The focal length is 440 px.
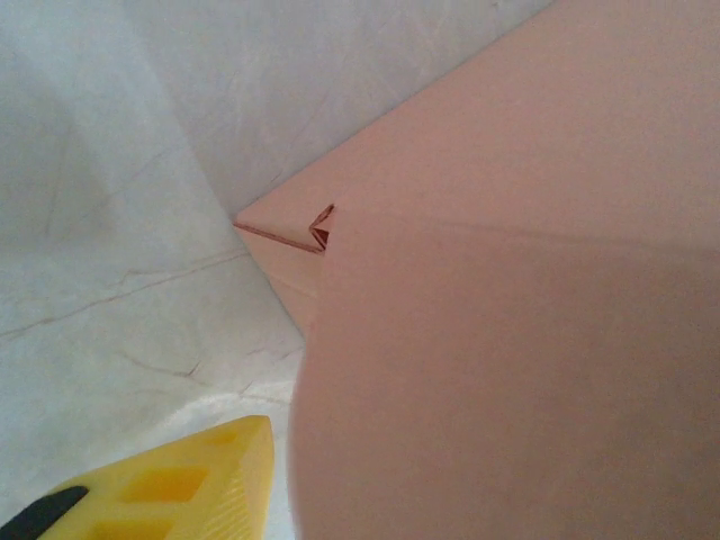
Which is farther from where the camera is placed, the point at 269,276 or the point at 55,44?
the point at 269,276

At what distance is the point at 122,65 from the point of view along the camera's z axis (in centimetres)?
8.0

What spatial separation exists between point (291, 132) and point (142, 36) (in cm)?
3.4

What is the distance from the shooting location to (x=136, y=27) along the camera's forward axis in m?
0.080

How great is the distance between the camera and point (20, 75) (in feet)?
0.238

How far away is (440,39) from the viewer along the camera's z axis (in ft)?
0.389

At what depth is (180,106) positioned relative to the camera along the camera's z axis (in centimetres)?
8.7

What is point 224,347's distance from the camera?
0.103 metres

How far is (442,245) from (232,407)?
0.251ft

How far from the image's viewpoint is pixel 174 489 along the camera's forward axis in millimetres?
72

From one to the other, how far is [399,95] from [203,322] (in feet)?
0.247

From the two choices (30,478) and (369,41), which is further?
(369,41)

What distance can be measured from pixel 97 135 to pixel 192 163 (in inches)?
0.69

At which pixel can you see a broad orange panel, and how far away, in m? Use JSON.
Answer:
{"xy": [506, 293], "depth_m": 0.050}

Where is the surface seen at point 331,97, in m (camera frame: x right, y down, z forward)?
(-0.005, -0.041, 0.105)

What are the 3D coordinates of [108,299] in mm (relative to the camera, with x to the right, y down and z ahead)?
(-49, 6, 87)

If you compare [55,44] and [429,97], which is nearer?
[55,44]

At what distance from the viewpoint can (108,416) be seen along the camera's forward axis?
0.092 m
